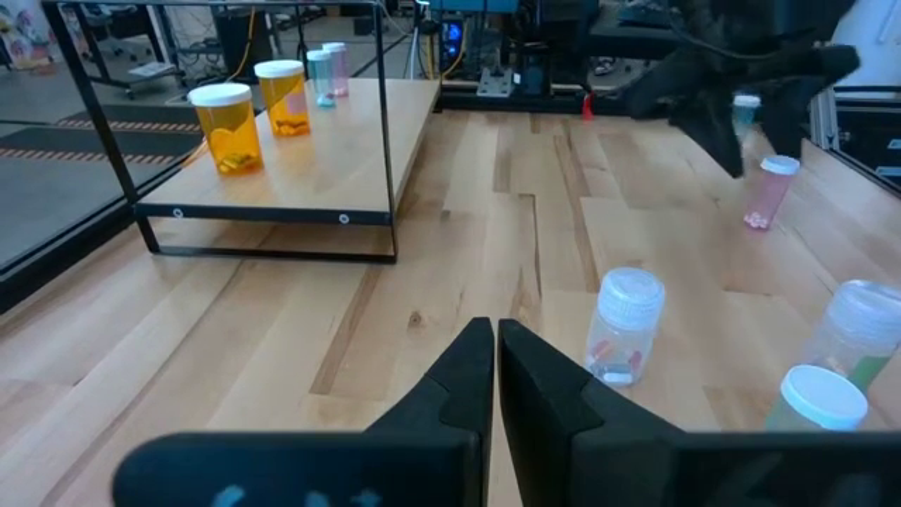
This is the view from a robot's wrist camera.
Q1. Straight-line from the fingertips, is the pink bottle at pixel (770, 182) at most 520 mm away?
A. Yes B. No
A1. A.

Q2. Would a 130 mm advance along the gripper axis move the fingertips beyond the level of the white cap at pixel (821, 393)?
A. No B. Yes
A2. B.

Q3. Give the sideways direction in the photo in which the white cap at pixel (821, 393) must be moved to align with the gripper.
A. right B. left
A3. B.

